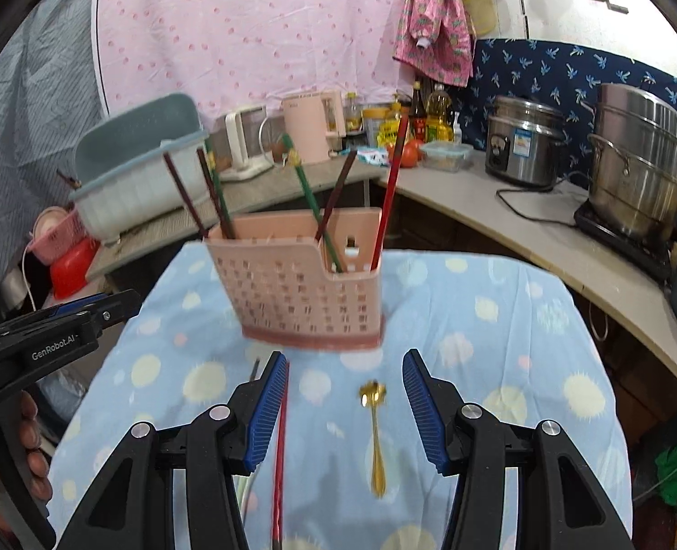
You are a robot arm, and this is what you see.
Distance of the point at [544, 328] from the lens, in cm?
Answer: 28.7
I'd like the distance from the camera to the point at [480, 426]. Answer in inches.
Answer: 2.5
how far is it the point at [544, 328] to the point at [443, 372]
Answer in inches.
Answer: 6.2
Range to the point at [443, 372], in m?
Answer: 0.278
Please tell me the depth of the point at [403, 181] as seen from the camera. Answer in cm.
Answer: 71.4
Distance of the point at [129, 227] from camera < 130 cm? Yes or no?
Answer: yes
